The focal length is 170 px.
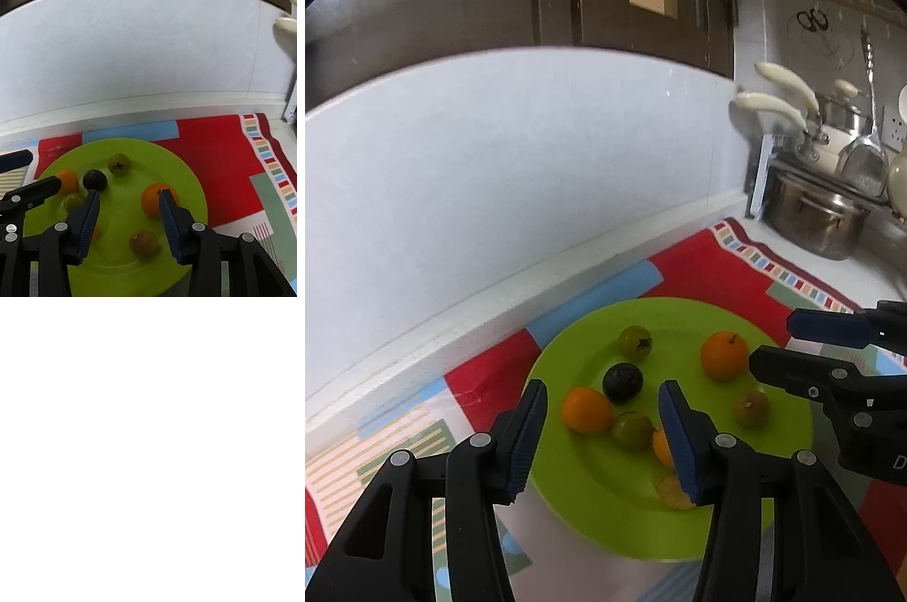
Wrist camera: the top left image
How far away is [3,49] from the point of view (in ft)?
0.520

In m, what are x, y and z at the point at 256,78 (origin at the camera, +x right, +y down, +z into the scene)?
(0.215, -0.134, 0.269)

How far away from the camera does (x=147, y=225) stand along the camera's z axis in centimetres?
18.0

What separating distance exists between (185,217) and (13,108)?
0.317 meters

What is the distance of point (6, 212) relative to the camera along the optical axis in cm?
7.8

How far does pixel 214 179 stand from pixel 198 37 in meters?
0.206

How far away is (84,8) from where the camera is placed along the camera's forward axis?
6.21 inches

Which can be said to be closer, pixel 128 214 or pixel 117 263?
pixel 117 263

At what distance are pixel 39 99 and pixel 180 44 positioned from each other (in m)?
0.240

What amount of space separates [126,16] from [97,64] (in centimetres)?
8.2

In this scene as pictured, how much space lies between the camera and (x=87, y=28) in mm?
180

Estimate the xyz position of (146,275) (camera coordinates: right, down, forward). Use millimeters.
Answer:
(1, 122, 134)

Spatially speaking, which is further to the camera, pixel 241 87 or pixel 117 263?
pixel 241 87

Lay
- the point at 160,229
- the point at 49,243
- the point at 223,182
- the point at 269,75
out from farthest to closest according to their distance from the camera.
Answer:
the point at 269,75, the point at 223,182, the point at 160,229, the point at 49,243

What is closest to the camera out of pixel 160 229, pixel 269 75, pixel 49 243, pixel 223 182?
pixel 49 243

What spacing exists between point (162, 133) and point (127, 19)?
0.594ft

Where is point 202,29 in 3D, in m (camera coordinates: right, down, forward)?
(0.085, -0.172, 0.202)

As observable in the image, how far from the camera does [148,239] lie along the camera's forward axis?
0.148 m

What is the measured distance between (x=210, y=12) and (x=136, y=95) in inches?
7.11

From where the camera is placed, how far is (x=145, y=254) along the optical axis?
0.478 feet

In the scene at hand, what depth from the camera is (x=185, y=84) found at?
10.51 inches

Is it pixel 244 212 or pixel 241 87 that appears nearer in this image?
pixel 244 212

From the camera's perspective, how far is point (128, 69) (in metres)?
0.235
